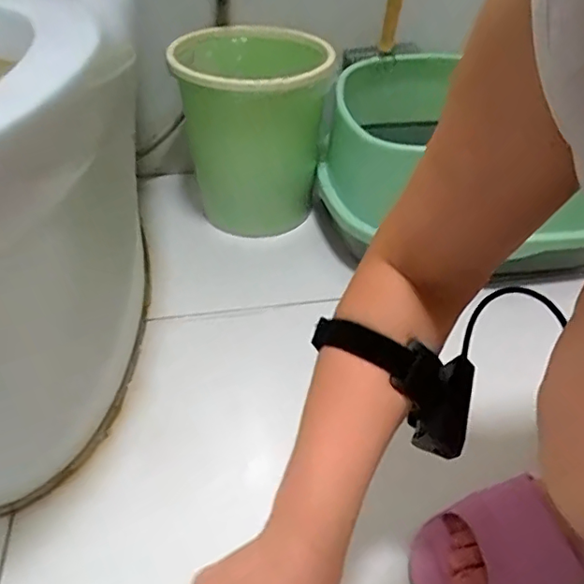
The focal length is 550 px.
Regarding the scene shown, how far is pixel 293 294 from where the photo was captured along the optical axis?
771 millimetres

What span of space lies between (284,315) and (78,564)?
0.38 metres

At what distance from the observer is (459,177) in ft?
1.12

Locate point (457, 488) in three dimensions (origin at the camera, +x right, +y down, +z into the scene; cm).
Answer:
(15.6, 18.5, 51.7)

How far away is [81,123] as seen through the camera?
41.3 cm

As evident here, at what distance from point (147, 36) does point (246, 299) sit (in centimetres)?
35.5

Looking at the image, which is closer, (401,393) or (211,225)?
(401,393)

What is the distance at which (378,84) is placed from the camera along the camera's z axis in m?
0.85

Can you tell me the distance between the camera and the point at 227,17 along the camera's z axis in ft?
2.53

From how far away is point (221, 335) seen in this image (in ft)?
2.35

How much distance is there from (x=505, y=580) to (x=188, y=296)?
49.8 cm

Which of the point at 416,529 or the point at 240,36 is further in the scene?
the point at 240,36

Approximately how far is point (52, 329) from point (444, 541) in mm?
420

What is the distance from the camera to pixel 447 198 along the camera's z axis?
1.155 feet

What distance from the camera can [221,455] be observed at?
612 mm

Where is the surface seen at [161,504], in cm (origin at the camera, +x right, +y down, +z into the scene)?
(-13.3, 21.6, 55.7)

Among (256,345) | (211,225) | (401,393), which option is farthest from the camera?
(211,225)

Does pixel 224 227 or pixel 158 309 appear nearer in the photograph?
pixel 158 309

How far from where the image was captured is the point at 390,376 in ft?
1.17

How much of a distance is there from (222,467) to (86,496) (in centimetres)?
14.0

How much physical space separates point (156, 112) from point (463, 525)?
2.275 feet

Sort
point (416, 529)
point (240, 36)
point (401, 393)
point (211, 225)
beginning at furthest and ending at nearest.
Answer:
point (211, 225) → point (240, 36) → point (416, 529) → point (401, 393)

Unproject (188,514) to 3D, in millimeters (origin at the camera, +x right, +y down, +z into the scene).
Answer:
(-105, 225, 555)
